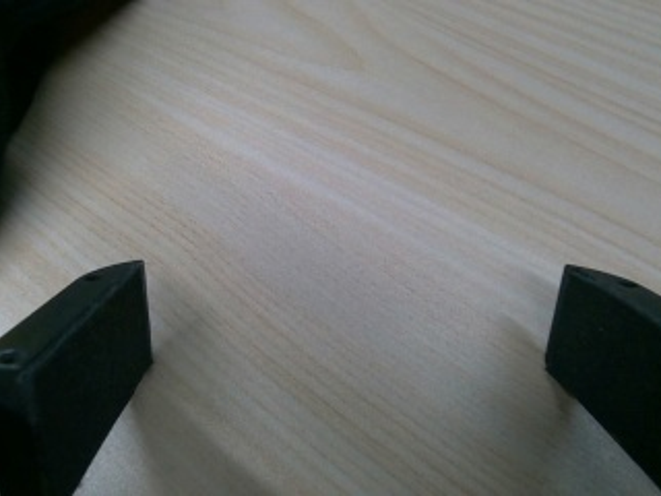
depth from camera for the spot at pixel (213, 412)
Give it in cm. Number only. 9.2
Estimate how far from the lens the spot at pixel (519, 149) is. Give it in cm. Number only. 13.0
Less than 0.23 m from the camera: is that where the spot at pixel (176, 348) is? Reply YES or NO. YES.
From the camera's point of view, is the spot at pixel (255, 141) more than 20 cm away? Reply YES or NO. NO.
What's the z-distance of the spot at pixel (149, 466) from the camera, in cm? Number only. 8.6
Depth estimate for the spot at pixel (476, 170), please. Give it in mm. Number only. 126
